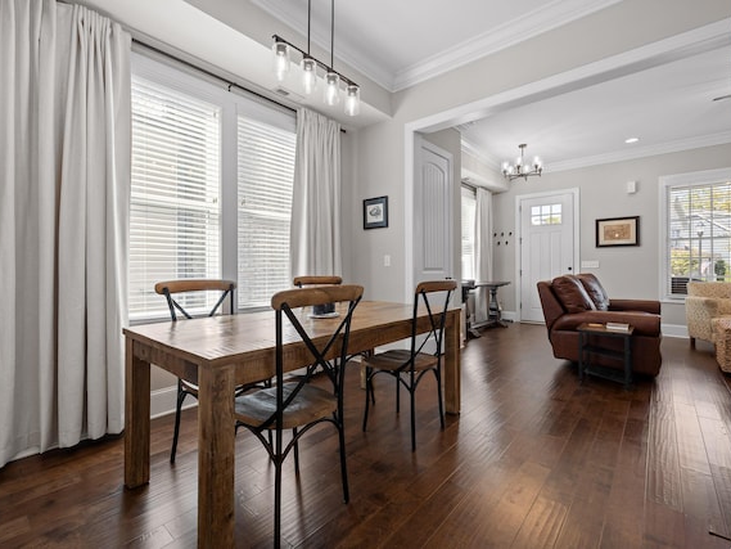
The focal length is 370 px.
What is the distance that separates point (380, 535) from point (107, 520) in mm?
1100

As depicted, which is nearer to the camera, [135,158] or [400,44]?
[135,158]

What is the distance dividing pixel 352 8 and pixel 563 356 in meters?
3.63

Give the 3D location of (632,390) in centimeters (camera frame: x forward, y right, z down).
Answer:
(309, 220, 95)

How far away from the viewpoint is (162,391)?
2.56 m

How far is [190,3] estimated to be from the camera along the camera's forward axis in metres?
2.20

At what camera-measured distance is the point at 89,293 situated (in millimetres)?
2093

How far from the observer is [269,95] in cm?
327

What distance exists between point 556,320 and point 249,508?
334 centimetres

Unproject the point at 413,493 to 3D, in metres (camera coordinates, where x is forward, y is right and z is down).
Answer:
(1.65, 0.21, 0.98)

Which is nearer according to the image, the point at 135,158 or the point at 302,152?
the point at 135,158

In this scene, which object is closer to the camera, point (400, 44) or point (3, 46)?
point (3, 46)

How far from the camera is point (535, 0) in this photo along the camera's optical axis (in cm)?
273

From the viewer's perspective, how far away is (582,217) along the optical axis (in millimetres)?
6279

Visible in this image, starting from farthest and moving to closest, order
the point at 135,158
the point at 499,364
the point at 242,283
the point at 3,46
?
the point at 499,364 > the point at 242,283 > the point at 135,158 > the point at 3,46

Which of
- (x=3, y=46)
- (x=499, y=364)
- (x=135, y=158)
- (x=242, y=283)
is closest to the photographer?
(x=3, y=46)

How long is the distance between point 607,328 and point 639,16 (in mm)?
2338

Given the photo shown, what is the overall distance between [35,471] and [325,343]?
1.65 metres

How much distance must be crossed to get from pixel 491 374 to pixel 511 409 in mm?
878

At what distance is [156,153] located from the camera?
2.58 metres

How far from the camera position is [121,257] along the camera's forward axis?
7.39 feet

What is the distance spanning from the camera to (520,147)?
563 cm

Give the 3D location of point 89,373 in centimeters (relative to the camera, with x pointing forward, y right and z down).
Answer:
(208, -160, 57)
